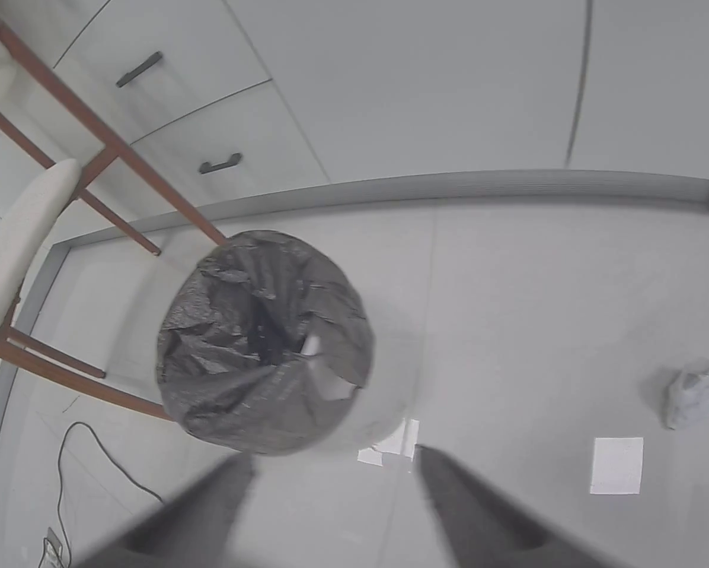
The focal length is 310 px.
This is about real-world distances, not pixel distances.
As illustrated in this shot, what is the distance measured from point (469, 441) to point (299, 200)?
58.2cm

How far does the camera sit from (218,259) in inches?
14.18

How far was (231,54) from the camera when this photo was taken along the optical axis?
1.102 feet

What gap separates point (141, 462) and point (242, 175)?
65.3cm

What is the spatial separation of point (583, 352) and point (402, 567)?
1.293ft

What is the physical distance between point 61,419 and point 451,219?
124.9 centimetres

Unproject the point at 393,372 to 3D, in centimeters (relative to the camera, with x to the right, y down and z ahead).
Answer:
(6.3, 13.7, 46.7)

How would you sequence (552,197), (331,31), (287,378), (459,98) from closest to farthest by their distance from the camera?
(287,378), (331,31), (459,98), (552,197)

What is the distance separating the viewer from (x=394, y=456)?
406mm

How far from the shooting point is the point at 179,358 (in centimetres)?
32.7

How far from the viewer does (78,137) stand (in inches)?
19.04

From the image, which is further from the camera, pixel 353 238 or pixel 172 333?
pixel 353 238

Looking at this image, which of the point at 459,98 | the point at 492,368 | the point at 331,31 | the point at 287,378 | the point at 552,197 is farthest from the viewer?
the point at 552,197

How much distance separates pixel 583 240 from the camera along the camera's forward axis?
46.2 centimetres

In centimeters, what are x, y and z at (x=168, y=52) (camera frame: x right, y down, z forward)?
(-25.8, -33.2, 32.9)

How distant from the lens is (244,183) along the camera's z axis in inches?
23.08

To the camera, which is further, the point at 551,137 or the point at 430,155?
the point at 430,155

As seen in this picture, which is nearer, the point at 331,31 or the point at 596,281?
the point at 331,31

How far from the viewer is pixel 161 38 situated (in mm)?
307

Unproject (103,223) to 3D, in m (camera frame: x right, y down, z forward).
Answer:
(-0.843, -0.212, 0.835)

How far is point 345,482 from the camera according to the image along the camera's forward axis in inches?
15.93

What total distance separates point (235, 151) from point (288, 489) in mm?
582

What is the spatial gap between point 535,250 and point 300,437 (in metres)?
0.46
